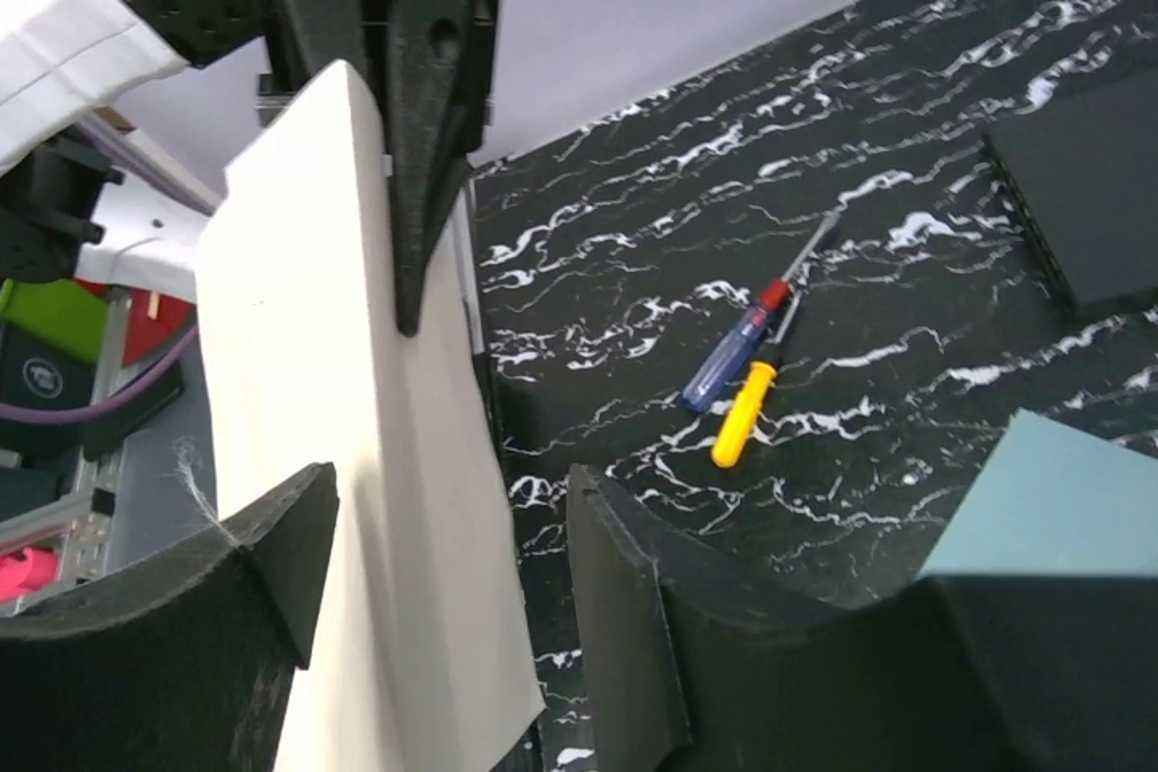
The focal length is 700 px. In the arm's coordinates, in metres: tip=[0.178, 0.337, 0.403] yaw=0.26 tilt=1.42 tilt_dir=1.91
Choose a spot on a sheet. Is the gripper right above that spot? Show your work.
Sheet: pixel (349, 404)
Going straight down, the gripper lands at: (738, 686)
Gap right in the picture: about -0.022 m
Gap up in the picture: about 0.019 m
Picture right, in the arm's axes = (cos(yaw), sin(yaw)) = (cos(0.26), sin(0.26)) = (0.966, 0.257)
Picture up, in the arm's axes = (-sin(yaw), cos(yaw)) = (-0.257, 0.966)
Move = gap right * picture right + gap up * picture up = -0.022 * (0.966, 0.257) + 0.019 * (-0.257, 0.966) = (-0.026, 0.013) m
Goal = tip + move = (0.178, 0.337) + (-0.026, 0.013) = (0.152, 0.350) m
Distance to move = sqrt((-0.026)^2 + 0.013^2) = 0.029 m
Lined up (within 0.02 m)? 0.029 >= 0.02, so no
